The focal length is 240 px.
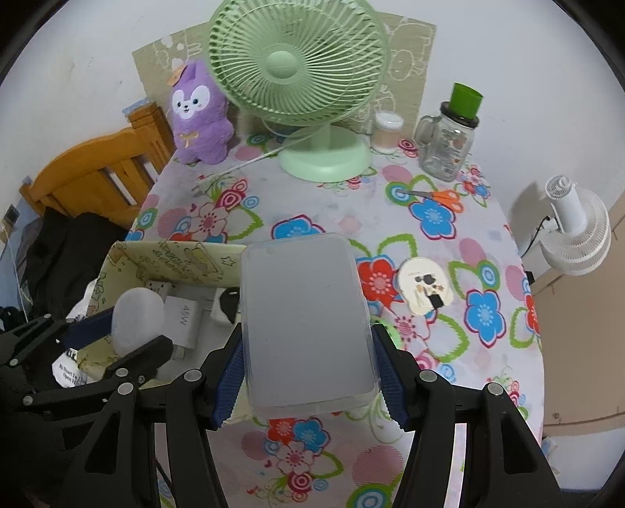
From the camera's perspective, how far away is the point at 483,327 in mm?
255

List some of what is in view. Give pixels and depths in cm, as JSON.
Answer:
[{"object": "frosted plastic case", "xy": [304, 315], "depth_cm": 10.2}]

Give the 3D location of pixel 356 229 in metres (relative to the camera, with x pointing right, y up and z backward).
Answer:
(0.065, 0.053, -0.332)

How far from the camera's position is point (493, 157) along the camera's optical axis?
446mm

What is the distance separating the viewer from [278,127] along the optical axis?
0.466 m

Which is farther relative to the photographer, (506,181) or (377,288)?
(506,181)

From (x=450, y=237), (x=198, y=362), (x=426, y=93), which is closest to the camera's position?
(x=198, y=362)

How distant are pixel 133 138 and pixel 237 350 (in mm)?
598

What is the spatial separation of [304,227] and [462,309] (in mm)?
247

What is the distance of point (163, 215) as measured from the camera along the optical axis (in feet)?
1.189

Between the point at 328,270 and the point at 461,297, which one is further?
the point at 461,297

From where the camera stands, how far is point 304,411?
8.9 centimetres

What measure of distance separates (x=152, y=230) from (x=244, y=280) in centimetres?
34.8

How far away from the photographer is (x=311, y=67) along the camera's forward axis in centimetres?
18.0

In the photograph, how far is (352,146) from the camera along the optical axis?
39.7 centimetres

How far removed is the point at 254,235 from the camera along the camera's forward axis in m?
0.331

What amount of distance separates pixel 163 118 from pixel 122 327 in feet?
1.680

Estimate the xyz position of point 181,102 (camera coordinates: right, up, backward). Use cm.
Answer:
(-23.9, 30.5, -31.9)
